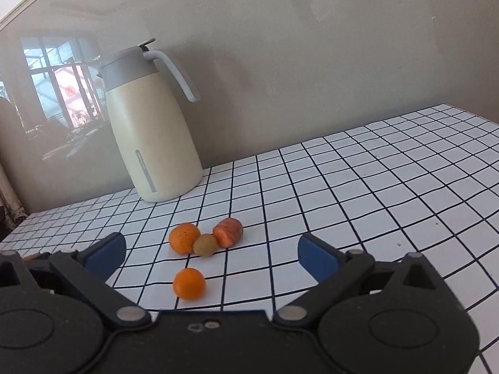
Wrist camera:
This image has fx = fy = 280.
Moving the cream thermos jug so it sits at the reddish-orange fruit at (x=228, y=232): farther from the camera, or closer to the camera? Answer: closer
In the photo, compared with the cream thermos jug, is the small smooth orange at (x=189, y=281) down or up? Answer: down
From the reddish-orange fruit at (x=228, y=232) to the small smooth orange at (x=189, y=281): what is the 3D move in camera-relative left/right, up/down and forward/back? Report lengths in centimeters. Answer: left by 4 cm, down by 3 cm and back by 6 cm
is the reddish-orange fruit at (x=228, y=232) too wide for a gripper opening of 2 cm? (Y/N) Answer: Y
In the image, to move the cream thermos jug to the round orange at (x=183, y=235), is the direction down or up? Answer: down
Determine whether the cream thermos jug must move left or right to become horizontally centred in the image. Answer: right
